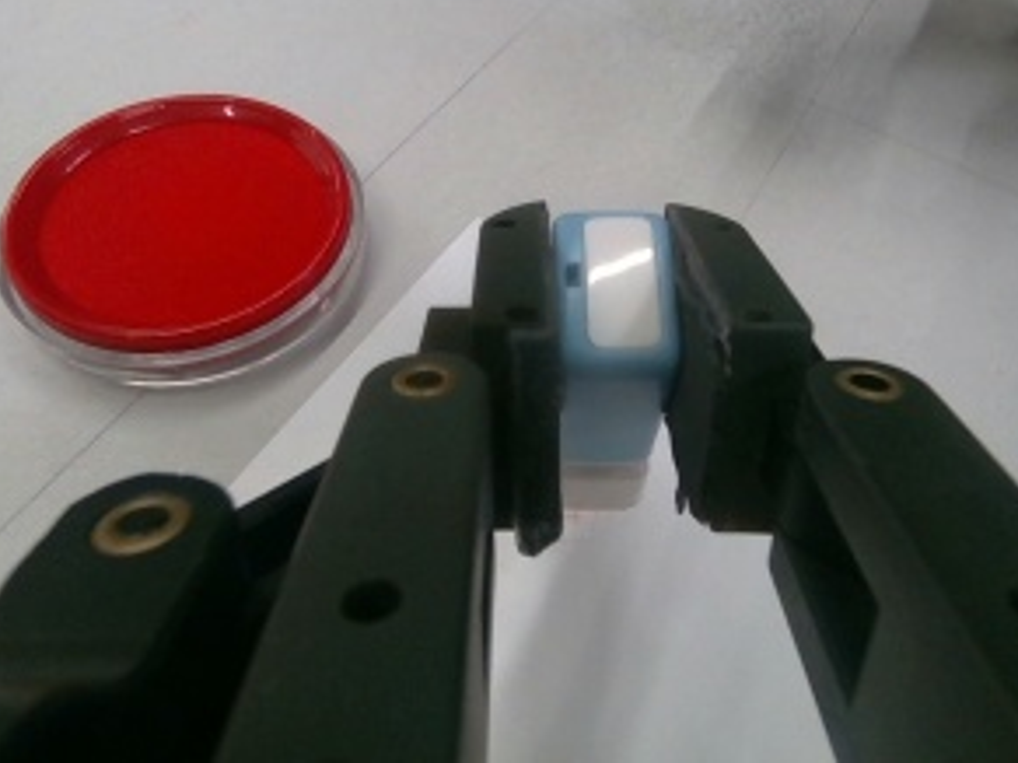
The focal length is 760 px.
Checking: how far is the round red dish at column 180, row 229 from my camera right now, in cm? around 17.3 centimetres
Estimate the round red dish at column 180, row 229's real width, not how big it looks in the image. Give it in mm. around 76 millimetres
